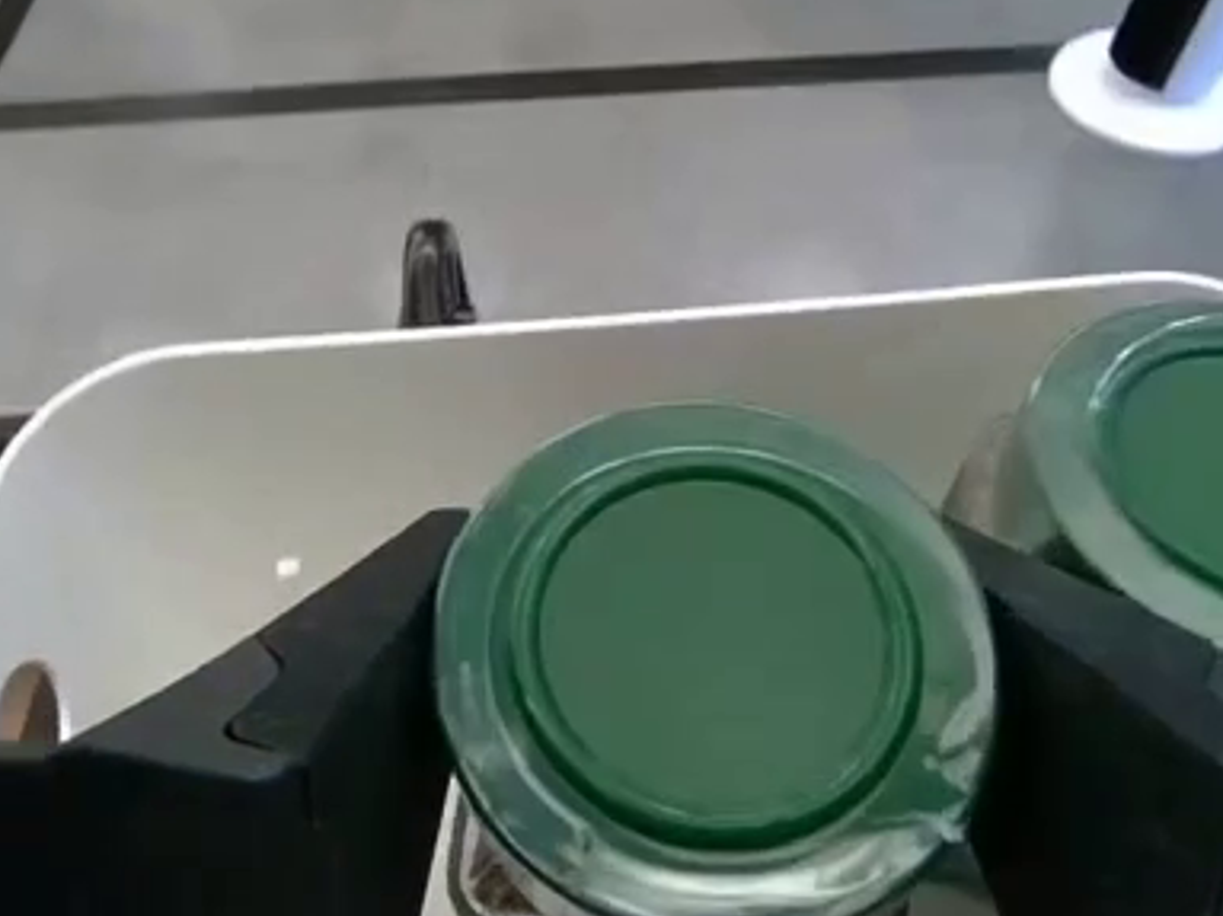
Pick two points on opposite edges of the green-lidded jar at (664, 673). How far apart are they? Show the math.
Physical size ≈ 4.3 cm
Opposite edges: (435, 673), (991, 673)
Size in the image = 991 − 435 = 556 px
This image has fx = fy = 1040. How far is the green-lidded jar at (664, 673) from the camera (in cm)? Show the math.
Distance from the camera = focal length × physical size ÷ size in the image = 1040 × 4.3 ÷ 556 = 8.0 cm
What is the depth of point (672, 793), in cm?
7.5
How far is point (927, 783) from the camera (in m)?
0.07
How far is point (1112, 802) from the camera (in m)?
0.07
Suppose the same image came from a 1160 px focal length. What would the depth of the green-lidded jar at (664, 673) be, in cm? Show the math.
Distance from the camera = focal length × physical size ÷ size in the image = 1160 × 4.3 ÷ 556 = 9.0 cm
